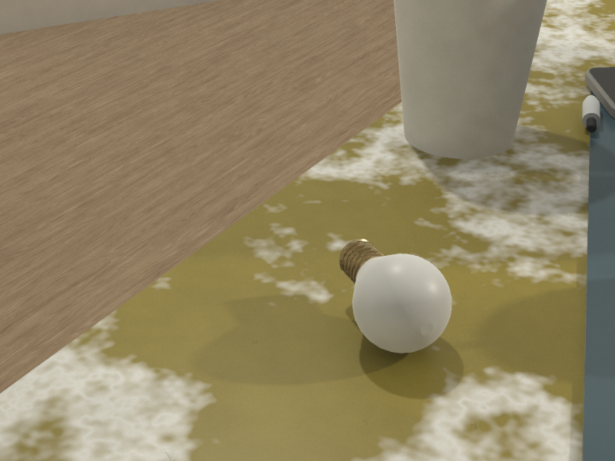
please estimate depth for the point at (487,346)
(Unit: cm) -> 40
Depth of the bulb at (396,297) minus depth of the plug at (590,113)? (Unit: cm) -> -20
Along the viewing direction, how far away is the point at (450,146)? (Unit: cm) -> 54
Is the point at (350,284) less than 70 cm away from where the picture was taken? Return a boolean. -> True
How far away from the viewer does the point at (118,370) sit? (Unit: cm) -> 38
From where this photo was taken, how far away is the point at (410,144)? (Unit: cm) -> 56
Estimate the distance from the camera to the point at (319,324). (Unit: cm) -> 41
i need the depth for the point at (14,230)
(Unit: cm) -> 220
